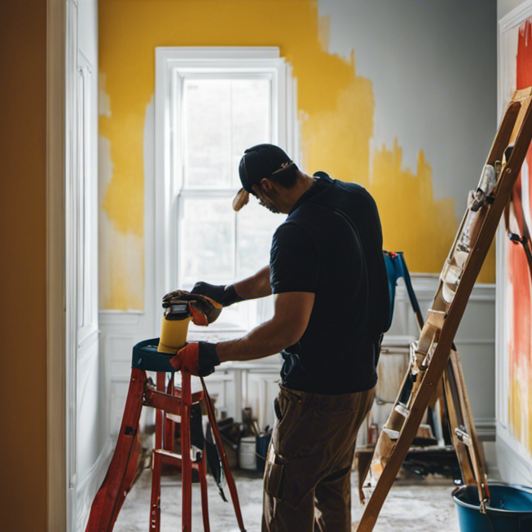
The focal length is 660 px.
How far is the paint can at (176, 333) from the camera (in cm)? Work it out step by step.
Edges: (176, 320), (170, 353)
Actual size ≈ 10.3 cm
Size in pixels = √((176 − 170)² + (353 − 320)²) = 34 px
Depth = focal length × actual size ÷ size in pixels = 660 × 10.3 ÷ 34 = 199.9 cm
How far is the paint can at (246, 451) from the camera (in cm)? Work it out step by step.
Edges: (248, 436), (248, 470)
Actual size ≈ 21.0 cm
Size in pixels = 470 − 436 = 34 px
Depth = focal length × actual size ÷ size in pixels = 660 × 21.0 ÷ 34 = 407.6 cm
